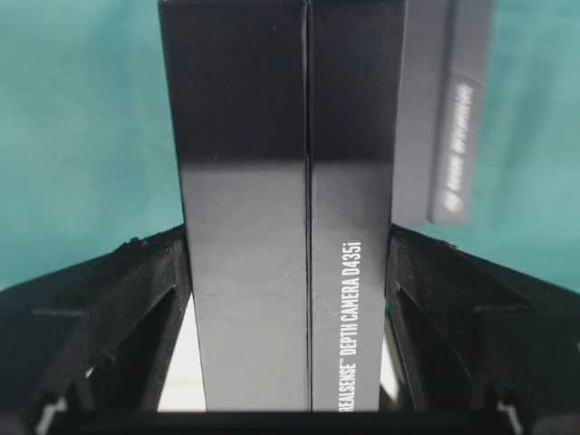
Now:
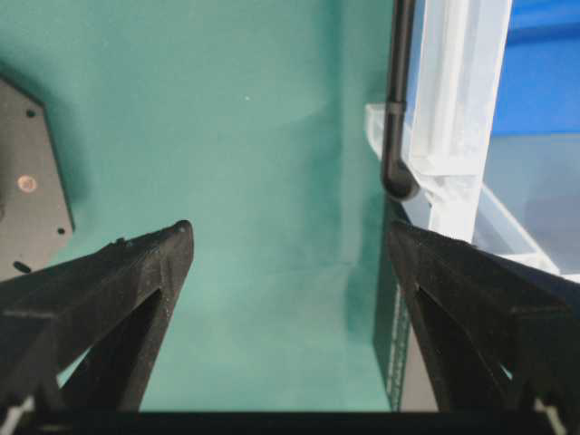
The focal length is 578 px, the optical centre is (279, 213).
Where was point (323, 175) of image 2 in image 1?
out of view
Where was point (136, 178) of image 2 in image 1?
out of view
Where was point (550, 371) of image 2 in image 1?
on the gripper
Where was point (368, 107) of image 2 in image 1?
out of view
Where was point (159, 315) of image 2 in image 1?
on the gripper
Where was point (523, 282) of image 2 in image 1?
on the gripper
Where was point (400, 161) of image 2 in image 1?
out of view
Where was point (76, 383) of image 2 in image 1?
on the gripper
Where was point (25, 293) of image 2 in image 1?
on the gripper
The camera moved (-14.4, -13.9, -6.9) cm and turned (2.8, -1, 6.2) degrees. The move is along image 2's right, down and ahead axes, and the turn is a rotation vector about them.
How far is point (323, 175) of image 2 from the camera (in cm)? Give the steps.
Match in image 1: out of view, so can't triangulate
Estimated depth ≈ 38.5 cm
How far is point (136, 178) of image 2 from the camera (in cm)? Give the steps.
Match in image 1: out of view, so can't triangulate
Estimated depth ≈ 37.5 cm
